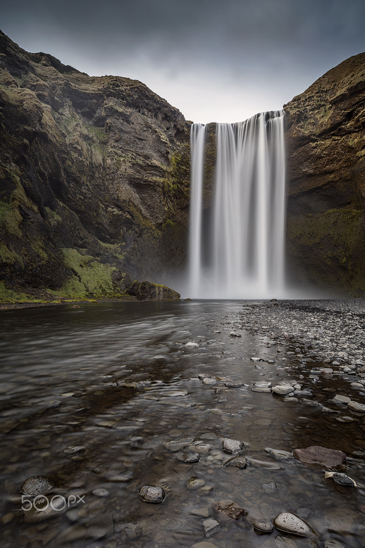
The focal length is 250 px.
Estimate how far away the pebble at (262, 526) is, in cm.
145.8
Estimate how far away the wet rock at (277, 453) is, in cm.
220.1
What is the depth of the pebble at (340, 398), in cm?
326.6
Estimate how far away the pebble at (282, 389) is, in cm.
352.5
